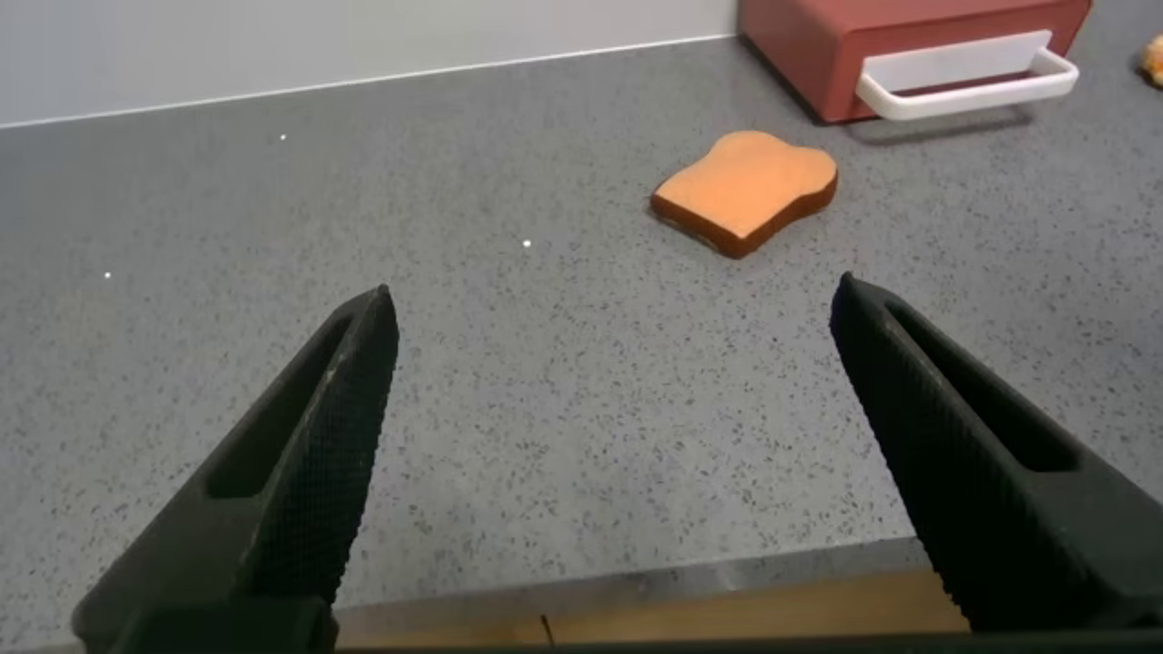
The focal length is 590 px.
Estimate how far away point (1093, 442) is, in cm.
27.7
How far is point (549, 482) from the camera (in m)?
0.29
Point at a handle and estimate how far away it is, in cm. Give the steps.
Position in the image: (1003, 55)
Opposite edges: (856, 93), (1067, 61)
Span in pixels = sqrt((1067 - 856)^2 + (93 - 61)^2) = 213 px
True span: about 15.4 cm
Depth = focal length * true span / span in pixels = 590 * 15.4 / 213 = 42.7 cm
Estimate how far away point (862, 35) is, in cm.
43.7
